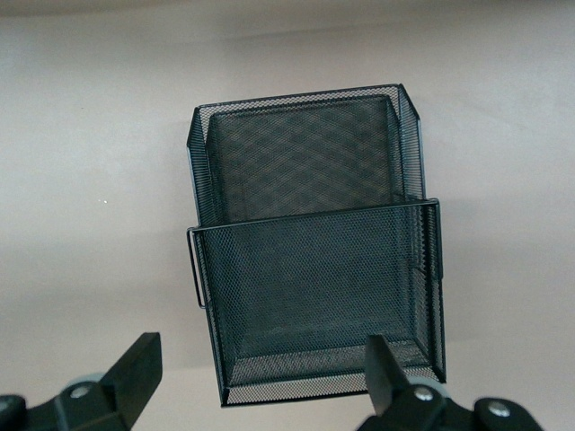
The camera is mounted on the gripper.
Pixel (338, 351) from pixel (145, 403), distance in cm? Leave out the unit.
37.1
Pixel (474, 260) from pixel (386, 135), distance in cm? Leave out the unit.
22.7
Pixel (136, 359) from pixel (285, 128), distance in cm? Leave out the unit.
39.7
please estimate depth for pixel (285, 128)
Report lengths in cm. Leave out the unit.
47.9
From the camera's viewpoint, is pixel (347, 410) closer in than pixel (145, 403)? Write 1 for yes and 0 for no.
0
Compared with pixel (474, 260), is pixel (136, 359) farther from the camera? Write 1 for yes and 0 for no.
0
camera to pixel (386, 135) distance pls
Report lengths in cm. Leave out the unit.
48.0
